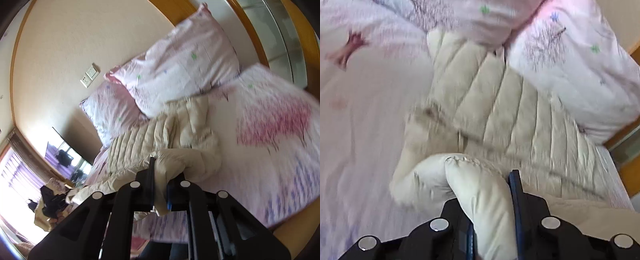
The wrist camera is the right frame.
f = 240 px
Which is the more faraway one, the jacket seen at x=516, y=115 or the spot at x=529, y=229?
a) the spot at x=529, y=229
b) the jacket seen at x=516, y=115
b)
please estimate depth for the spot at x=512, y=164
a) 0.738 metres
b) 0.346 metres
b)
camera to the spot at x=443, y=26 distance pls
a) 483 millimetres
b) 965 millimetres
a)
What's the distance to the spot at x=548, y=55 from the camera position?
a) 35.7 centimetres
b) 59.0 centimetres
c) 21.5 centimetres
b)
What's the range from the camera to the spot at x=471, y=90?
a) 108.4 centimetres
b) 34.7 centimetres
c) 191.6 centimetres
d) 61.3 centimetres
b)
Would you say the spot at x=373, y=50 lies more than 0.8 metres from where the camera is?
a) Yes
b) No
b)
